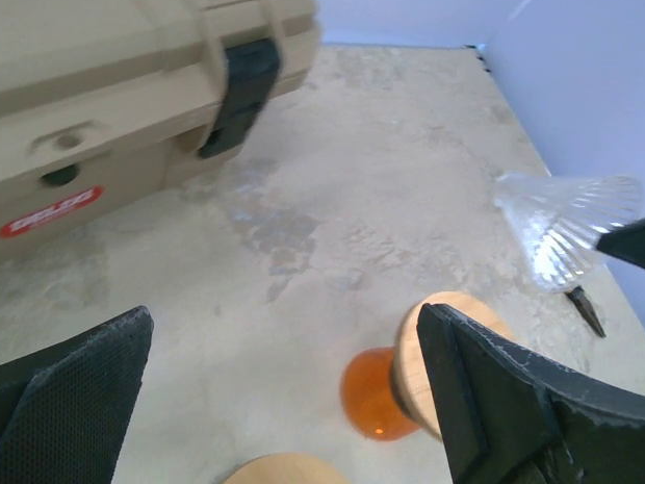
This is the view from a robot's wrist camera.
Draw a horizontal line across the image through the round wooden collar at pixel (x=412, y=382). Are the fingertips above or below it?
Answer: above
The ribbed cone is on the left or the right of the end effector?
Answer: right
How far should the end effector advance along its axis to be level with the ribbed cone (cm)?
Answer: 15.8
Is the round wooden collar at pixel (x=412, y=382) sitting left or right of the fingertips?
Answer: right
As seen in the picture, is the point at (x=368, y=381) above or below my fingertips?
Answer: below
